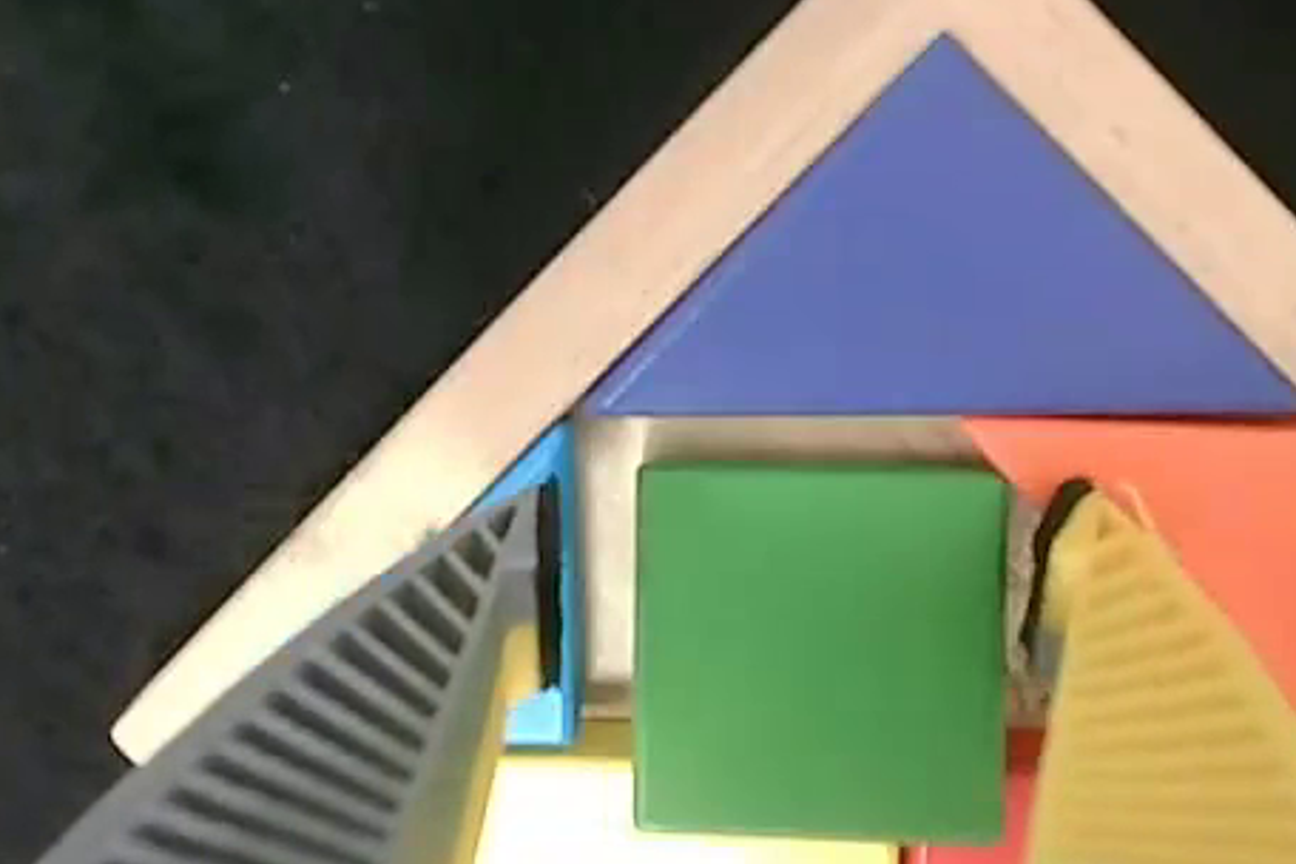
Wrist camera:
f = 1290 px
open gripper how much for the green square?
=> 1.4 inches
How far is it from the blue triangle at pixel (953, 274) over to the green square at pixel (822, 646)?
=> 1.5 inches
